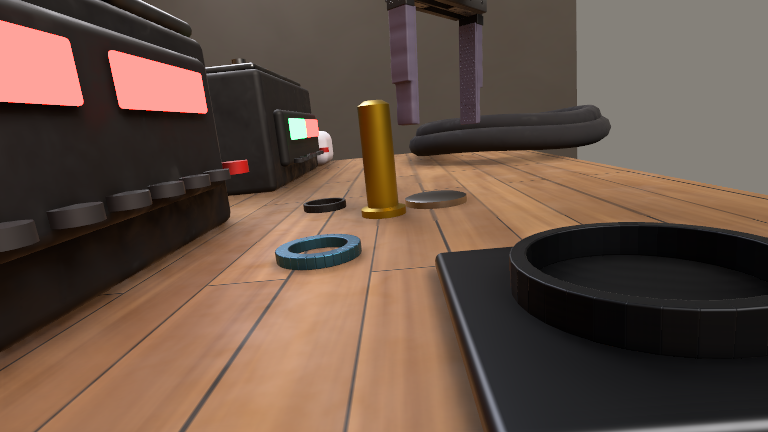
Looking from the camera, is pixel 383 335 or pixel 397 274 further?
pixel 397 274

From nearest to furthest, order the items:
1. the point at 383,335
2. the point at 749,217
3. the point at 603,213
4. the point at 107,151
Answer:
the point at 383,335
the point at 107,151
the point at 749,217
the point at 603,213

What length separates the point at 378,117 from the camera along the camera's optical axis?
46.2 centimetres

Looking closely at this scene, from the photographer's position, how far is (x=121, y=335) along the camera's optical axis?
0.793 feet

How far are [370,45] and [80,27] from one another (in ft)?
7.637

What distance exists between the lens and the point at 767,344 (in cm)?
14.0

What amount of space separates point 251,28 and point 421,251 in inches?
98.06

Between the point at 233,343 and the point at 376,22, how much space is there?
8.150 ft

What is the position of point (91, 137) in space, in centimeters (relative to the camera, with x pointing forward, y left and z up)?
(28.0, 19.0, 5.1)

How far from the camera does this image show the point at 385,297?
0.258 metres

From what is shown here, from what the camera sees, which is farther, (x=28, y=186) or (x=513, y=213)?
(x=513, y=213)

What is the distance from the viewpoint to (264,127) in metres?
0.773

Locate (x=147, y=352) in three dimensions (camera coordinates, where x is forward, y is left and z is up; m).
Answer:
(0.218, 0.120, -0.069)

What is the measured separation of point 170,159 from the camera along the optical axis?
375mm

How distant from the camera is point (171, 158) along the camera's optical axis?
1.237 ft

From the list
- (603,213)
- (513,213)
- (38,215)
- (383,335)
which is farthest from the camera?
(513,213)

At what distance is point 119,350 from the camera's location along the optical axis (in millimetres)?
224

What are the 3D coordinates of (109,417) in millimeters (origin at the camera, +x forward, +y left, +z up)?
(168, 107, -78)

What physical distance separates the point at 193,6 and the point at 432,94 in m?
1.433

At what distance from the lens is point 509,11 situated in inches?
94.21

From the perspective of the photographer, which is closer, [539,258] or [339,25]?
[539,258]

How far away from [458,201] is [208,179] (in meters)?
0.273

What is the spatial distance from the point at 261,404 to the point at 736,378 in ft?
0.527
